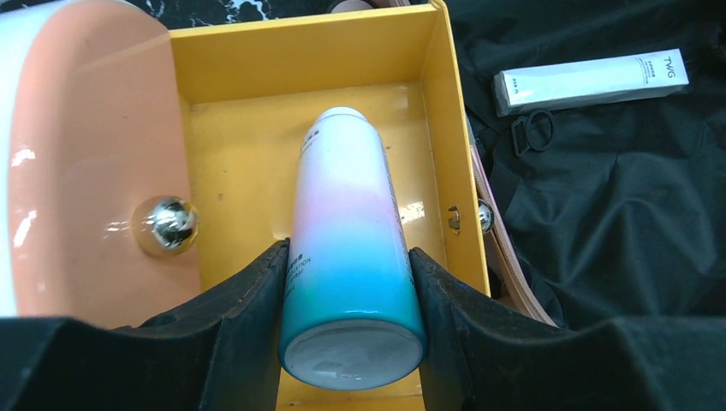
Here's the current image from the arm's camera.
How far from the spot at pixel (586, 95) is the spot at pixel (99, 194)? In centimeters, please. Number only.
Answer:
35.9
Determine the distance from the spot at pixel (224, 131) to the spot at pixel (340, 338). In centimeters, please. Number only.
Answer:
19.7
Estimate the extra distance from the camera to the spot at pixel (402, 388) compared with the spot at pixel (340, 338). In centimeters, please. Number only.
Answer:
12.7
